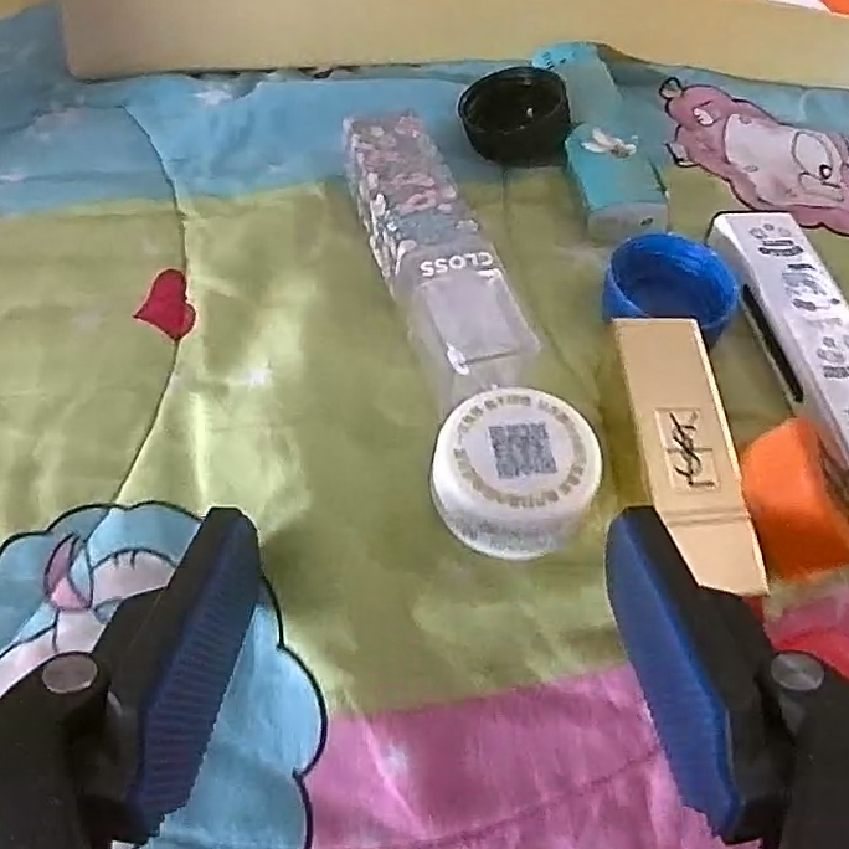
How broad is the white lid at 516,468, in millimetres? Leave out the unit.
28
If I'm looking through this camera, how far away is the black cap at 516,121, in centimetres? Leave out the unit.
20.3
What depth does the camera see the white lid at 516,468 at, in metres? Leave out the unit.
0.129
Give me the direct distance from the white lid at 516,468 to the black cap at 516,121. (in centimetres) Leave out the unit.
10.9
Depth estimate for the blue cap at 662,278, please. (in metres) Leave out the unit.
0.174
